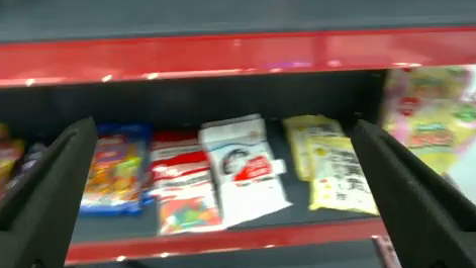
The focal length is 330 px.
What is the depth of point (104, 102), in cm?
74.3
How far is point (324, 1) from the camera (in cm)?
37.3
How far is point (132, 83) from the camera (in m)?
0.71
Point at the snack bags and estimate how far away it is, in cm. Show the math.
Pixel: (231, 176)
Edge pixels: (216, 176), (281, 160)
Size in the image = sqrt((281 - 216)**2 + (176 - 160)**2) = 67 px
Actual size ~ 14.6 cm
Depth = focal length * actual size / size in the image = 330 * 14.6 / 67 = 71.9 cm
